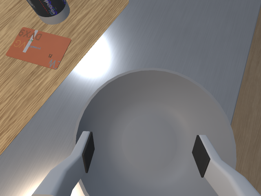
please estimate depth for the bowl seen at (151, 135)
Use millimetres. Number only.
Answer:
187
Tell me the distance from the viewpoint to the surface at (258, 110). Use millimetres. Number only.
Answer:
1078
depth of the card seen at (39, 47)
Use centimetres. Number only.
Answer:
24
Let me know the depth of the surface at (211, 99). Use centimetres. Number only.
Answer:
16
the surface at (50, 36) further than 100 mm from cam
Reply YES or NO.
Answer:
YES
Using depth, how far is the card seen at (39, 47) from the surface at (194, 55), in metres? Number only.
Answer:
0.23
